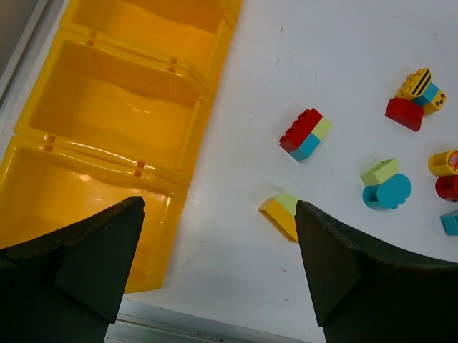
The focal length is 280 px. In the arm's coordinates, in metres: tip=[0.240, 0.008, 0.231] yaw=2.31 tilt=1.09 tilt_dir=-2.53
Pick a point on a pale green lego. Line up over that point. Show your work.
Pale green lego: pixel (387, 168)
Spot straight below the gripper: (185, 218)
Offset right in the picture ≈ 0.283 m
Offset up in the picture ≈ 0.074 m
Picture right, in the arm's axes = (cos(yaw), sin(yaw)) = (cos(2.31), sin(2.31)) = (-0.674, 0.739)
Picture up, in the arm's axes = (-sin(yaw), cos(yaw)) = (-0.739, -0.674)
Move = offset right × picture right + offset up × picture up = 0.283 × (-0.674, 0.739) + 0.074 × (-0.739, -0.674) = (-0.245, 0.159) m
New position = tip + move = (0.240, 0.008) + (-0.245, 0.159) = (-0.005, 0.167) m
Distance to move = √((-0.245)² + 0.159²) = 0.292 m
Lined up before the move (within 0.02 m)? 0.292 ≥ 0.02, so no
